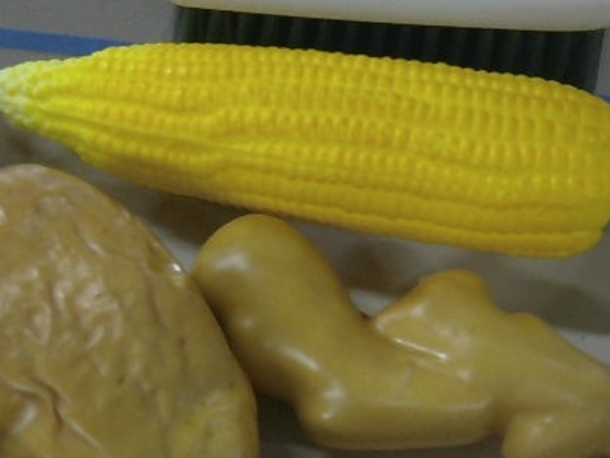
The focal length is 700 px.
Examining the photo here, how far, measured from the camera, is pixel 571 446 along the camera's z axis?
16.5 cm

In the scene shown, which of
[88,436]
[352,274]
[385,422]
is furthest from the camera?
[352,274]

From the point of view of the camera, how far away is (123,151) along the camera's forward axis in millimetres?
186

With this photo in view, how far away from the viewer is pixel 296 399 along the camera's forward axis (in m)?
0.166

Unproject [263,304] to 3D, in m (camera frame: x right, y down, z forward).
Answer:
(-0.010, 0.018, 0.166)

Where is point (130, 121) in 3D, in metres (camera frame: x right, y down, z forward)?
(-0.044, -0.027, 0.183)

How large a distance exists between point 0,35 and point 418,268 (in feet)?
0.572

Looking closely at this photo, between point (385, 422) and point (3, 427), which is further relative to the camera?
point (385, 422)

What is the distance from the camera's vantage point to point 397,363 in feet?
0.550

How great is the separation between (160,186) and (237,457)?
8.2 centimetres

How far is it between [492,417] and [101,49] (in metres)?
0.190

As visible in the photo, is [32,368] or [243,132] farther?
[243,132]

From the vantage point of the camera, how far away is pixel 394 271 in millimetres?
216

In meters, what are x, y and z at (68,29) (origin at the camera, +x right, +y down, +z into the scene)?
(-0.087, -0.074, 0.268)

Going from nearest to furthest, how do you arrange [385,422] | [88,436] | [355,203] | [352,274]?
[88,436] → [385,422] → [355,203] → [352,274]

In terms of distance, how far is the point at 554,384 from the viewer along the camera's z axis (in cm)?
16.8

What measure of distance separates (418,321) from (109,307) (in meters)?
0.077

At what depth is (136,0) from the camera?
27.8 centimetres

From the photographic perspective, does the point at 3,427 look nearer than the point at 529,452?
Yes

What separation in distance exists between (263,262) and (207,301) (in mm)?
16

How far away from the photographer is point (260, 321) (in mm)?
166

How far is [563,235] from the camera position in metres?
0.186
